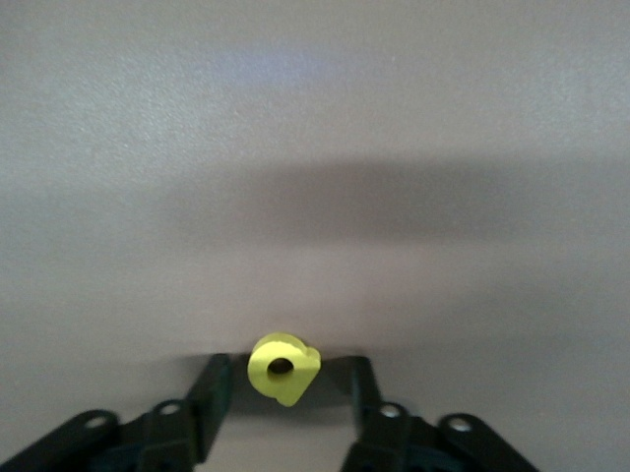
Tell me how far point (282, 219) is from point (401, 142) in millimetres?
51

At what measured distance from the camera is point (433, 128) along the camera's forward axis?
5.31 inches

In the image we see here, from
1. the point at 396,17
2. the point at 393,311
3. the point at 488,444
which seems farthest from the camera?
the point at 393,311

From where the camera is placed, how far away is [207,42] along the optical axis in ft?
0.424

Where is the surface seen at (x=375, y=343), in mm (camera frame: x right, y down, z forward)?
(23, 42, 151)

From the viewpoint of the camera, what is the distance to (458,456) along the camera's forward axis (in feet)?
0.320

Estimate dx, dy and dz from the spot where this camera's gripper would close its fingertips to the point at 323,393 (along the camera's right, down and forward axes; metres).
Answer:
(0.013, 0.005, -0.008)

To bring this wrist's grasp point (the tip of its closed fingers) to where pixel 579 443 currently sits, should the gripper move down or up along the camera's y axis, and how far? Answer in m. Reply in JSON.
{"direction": "down", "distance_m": 0.028}

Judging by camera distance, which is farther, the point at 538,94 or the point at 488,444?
the point at 538,94

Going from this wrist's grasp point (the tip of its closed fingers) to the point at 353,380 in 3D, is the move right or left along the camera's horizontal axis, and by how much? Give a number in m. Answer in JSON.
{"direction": "right", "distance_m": 0.025}

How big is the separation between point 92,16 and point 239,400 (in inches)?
5.98

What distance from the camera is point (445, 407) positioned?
0.157m

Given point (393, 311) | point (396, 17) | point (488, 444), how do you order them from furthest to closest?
point (393, 311) → point (396, 17) → point (488, 444)

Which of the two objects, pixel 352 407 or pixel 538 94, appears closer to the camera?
pixel 538 94

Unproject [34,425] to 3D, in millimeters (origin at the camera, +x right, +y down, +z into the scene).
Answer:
(-119, 79, 159)

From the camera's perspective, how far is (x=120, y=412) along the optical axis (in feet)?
0.519

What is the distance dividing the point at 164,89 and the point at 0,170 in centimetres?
6.8

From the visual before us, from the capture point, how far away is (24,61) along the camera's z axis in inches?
5.14

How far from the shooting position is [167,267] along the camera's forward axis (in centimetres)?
14.5

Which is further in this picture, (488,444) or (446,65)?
(446,65)

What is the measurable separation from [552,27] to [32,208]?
7.72 inches

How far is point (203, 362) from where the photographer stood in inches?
6.04

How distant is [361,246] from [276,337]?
49 millimetres

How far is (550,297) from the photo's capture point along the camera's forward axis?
0.147 m

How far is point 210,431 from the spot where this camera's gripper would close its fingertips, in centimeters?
4.2

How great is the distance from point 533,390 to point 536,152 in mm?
96

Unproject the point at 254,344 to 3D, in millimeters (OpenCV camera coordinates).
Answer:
(-25, 43, 152)
